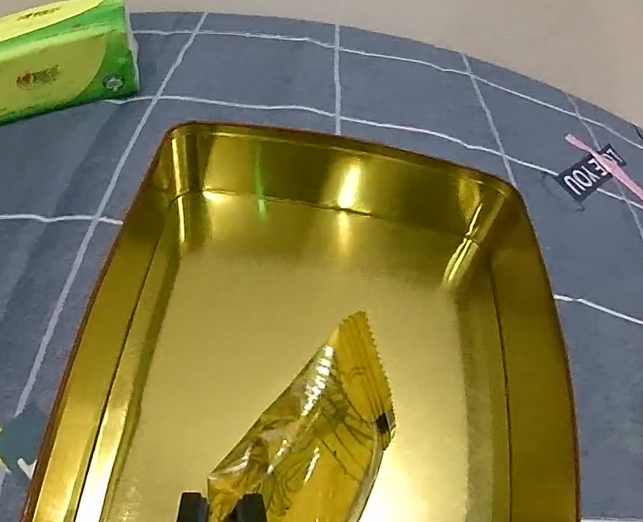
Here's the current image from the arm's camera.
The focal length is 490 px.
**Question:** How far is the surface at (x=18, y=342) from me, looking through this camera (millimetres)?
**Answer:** The surface at (x=18, y=342) sits about 184 mm away.

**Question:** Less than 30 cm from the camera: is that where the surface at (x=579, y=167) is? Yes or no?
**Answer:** no

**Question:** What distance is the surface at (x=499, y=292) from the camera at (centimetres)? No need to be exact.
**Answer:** Estimated at 24 cm.

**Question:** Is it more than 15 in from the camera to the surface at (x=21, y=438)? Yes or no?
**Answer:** no

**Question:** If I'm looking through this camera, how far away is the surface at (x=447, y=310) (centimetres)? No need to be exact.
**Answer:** About 23 cm.

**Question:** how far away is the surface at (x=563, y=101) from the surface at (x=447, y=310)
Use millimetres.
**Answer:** The distance is about 343 mm.

